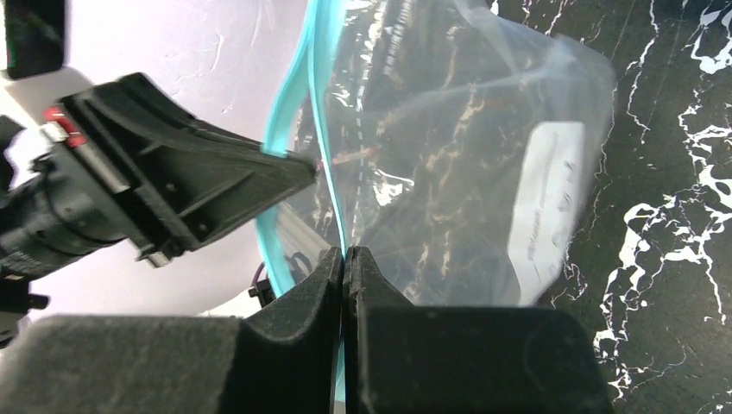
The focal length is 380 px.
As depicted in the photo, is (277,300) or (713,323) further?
(713,323)

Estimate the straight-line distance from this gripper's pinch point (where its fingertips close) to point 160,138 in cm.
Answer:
12.5

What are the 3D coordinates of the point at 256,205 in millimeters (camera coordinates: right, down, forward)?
(-66, -3, 226)

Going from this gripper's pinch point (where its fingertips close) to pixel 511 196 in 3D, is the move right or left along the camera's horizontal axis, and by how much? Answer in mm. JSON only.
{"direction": "right", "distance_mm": 141}

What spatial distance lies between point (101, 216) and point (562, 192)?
332 mm

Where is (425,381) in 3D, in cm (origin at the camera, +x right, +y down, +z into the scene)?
(0.5, 1.4, 3.1)

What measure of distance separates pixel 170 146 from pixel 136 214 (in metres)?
0.04

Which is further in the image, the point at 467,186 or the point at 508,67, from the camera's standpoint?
the point at 467,186

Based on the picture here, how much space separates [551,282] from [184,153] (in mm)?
307

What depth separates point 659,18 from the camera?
0.26 metres

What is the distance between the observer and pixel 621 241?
286 millimetres

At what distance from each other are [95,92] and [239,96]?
502mm

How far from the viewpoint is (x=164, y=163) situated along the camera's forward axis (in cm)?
20.8

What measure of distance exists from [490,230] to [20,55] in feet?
1.15

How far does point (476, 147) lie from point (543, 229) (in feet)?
0.32

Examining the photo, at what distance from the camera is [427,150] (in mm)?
393

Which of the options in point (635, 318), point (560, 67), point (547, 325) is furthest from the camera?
point (560, 67)

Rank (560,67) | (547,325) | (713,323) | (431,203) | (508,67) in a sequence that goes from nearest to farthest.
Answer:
1. (547,325)
2. (713,323)
3. (560,67)
4. (508,67)
5. (431,203)

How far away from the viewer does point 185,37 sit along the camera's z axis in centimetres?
57.8

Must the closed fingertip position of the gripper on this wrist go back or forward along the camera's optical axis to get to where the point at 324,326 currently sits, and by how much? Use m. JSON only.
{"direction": "back", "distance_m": 0.063}

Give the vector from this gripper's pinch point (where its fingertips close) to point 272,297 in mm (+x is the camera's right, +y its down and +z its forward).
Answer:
(-116, 98, 345)

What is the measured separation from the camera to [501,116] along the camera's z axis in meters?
0.34

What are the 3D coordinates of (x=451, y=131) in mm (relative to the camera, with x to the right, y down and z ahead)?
(85, -79, 374)

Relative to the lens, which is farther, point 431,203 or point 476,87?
point 431,203

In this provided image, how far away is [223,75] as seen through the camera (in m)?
0.63

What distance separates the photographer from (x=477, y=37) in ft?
1.13

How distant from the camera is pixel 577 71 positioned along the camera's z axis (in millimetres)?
299
